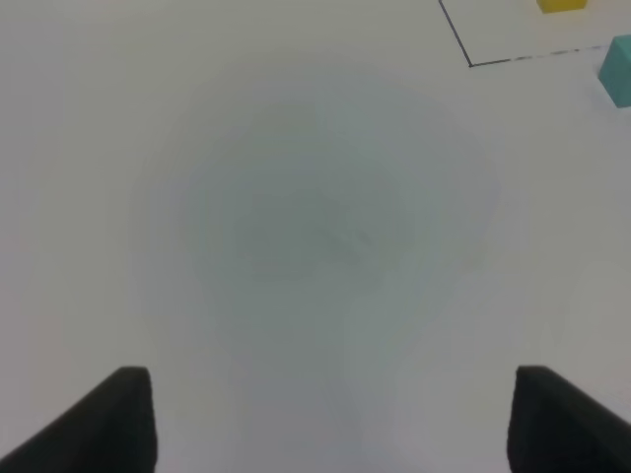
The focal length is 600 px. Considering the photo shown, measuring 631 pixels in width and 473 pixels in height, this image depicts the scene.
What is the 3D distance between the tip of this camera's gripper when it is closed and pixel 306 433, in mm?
228

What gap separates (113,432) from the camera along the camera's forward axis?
0.326ft

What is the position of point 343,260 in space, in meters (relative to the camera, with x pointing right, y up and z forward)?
(0.015, -0.014, 0.405)

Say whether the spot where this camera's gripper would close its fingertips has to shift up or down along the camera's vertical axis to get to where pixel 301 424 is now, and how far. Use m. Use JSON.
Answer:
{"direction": "down", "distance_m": 0.074}

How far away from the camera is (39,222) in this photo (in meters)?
0.419

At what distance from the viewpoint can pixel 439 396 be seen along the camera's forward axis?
351mm

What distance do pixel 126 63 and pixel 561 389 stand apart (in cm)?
49.2

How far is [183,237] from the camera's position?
0.414m

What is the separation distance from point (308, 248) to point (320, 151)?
3.58 inches

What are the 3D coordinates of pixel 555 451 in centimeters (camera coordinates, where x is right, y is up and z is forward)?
(4.0, -3.6, 10.4)

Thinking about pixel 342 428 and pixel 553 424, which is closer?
pixel 553 424

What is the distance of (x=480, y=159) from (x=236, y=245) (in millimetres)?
197

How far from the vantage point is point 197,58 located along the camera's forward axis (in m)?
0.521

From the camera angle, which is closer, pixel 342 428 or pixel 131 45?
pixel 342 428

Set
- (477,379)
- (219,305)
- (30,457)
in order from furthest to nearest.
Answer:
(219,305) > (477,379) > (30,457)

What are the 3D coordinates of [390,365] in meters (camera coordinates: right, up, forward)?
(0.042, -0.075, 0.362)

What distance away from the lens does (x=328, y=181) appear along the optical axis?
0.444 meters

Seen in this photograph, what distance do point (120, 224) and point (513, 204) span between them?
0.279m

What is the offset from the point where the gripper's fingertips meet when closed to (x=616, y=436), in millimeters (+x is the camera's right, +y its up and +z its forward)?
(42, 0, -32)

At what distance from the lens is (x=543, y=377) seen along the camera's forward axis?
0.113 m

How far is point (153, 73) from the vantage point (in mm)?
510

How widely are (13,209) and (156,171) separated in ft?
0.331

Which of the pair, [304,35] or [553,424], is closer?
[553,424]

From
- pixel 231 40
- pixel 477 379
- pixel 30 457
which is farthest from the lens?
pixel 231 40

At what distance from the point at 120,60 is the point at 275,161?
0.585ft

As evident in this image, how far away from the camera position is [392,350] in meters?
0.367

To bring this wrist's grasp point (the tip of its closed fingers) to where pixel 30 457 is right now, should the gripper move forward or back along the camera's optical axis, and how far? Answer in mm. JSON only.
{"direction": "back", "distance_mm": 39}
